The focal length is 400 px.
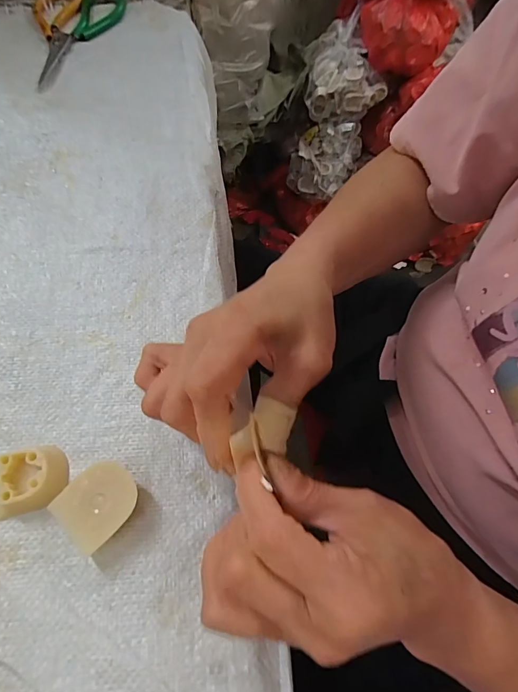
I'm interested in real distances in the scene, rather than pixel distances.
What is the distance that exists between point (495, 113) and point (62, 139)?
35.1 cm

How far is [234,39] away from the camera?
0.933m

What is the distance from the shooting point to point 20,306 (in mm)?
295

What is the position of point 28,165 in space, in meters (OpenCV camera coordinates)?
(-0.212, -0.164, 0.356)

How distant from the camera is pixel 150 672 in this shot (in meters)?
0.204

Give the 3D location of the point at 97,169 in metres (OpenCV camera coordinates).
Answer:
(-0.150, -0.161, 0.361)

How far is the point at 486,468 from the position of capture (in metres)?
0.253

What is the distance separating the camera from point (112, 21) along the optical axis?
0.459 m

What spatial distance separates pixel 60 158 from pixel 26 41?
19.2 centimetres

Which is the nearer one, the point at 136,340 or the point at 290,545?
the point at 290,545

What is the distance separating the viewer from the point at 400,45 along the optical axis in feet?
3.171

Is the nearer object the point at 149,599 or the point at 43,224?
the point at 149,599

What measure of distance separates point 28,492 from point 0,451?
1.74 inches

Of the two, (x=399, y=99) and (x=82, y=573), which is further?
(x=399, y=99)

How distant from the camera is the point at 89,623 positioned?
0.211 m

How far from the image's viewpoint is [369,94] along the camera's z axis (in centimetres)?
104.6

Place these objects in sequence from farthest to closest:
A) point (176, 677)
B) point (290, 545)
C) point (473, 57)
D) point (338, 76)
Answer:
point (338, 76), point (473, 57), point (176, 677), point (290, 545)

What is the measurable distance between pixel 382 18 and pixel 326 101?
0.664 ft

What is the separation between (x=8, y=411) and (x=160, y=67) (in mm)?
382

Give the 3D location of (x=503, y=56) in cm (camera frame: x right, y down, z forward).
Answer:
(13.2, -15.7, 22.7)

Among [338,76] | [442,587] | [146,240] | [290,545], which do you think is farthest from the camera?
[338,76]

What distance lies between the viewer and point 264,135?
3.810ft

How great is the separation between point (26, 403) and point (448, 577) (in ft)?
0.867
